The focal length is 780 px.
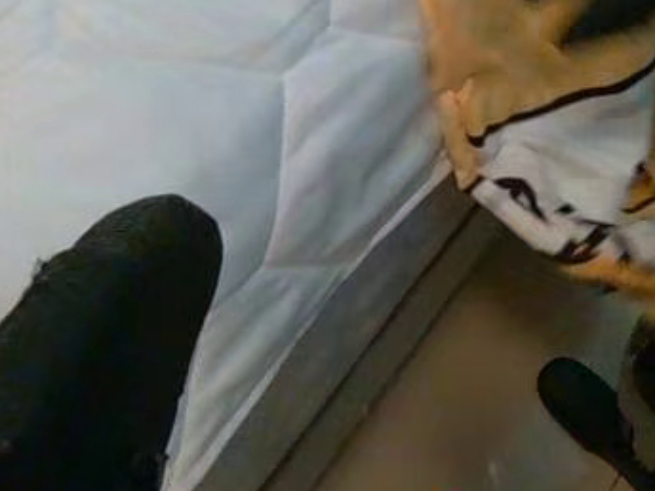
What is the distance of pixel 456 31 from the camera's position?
1.166ft

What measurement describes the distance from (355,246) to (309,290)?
0.03m

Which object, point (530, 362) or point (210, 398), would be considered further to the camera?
point (530, 362)

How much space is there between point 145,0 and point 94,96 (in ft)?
0.15

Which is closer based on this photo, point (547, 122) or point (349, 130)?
point (349, 130)

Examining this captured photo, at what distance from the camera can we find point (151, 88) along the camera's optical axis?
1.023 ft

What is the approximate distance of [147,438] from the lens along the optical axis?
0.265ft

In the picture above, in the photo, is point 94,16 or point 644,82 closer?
point 94,16

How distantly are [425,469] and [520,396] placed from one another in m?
0.12

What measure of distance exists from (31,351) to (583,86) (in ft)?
1.23

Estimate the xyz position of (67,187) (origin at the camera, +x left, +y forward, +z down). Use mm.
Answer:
(96, 299, -22)

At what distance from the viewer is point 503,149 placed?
1.314ft

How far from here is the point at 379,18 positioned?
343mm

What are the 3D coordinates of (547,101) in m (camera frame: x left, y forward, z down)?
(-0.115, 0.396, -0.075)

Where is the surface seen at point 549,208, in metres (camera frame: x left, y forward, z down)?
(-0.115, 0.397, -0.019)

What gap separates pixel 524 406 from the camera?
0.83 m

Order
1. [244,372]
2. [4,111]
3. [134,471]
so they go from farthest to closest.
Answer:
[244,372], [4,111], [134,471]

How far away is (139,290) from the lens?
3.16 inches

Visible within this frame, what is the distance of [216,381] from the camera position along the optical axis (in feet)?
1.10

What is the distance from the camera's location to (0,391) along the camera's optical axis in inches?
2.62

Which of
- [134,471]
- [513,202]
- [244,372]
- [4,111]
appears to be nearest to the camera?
[134,471]

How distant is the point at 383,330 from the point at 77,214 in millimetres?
311

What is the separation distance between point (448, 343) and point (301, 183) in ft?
1.82
